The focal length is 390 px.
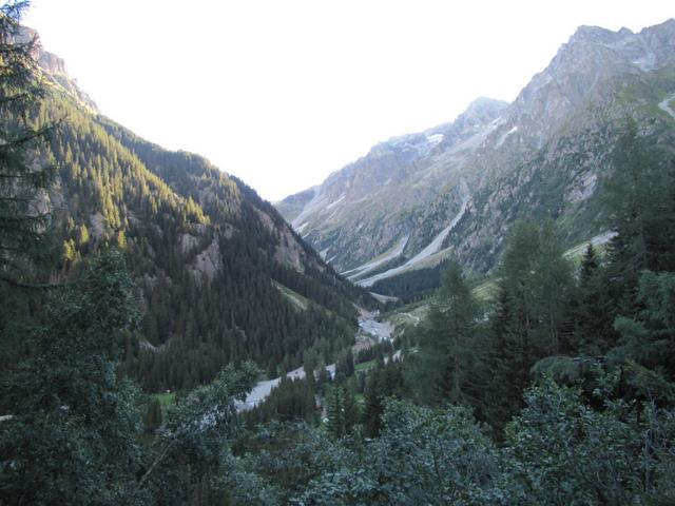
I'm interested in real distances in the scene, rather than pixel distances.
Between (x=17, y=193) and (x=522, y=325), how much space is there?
27909 mm

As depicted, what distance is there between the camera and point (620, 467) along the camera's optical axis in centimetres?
767

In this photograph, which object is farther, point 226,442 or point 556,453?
point 226,442

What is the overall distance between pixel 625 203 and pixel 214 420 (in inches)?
907

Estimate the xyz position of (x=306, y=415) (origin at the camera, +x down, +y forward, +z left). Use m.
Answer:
(24.64, 59.28, 4.70)

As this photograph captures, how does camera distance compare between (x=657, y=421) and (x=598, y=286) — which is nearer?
(x=657, y=421)

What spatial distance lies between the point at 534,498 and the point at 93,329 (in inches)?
399

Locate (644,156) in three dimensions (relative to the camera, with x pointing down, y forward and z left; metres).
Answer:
(-5.18, 21.05, -16.50)

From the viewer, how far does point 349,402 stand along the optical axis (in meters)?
40.6

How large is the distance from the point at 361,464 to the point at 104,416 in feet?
21.6

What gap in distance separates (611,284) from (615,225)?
3.42 m

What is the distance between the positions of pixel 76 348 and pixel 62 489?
2943 mm

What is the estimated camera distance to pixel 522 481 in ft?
28.5

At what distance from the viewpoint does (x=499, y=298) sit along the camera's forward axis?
3084 cm

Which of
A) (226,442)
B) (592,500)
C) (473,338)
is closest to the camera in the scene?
(592,500)

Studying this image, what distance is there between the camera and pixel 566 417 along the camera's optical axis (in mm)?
8602

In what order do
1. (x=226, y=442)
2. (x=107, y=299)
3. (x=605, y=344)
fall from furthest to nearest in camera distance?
(x=605, y=344) → (x=226, y=442) → (x=107, y=299)

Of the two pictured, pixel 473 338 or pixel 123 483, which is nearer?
pixel 123 483

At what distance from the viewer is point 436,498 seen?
7867mm

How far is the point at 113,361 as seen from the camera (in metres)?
9.96

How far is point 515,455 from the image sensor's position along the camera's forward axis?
9578mm

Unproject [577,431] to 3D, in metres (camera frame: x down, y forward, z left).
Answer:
(3.98, 8.72, -5.34)

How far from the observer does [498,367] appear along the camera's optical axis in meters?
26.9
